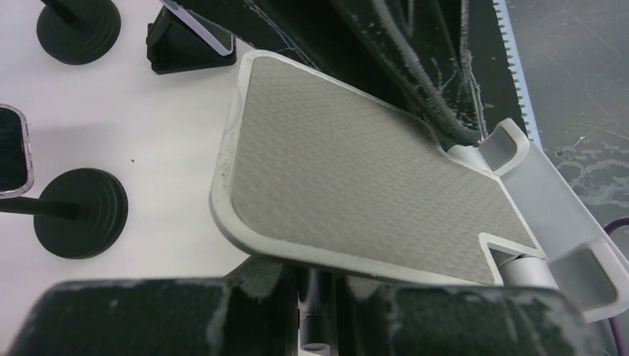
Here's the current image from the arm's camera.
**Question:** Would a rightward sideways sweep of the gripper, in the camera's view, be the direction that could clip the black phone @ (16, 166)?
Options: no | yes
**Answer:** no

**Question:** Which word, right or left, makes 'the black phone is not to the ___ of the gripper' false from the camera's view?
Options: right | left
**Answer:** left

